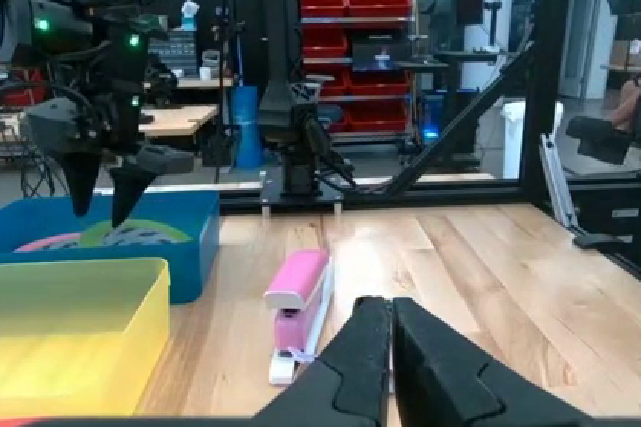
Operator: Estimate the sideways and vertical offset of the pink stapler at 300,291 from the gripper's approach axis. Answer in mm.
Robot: left by 43 millimetres / down by 97 millimetres
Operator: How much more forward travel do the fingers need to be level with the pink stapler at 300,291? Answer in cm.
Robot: 21.2 centimetres
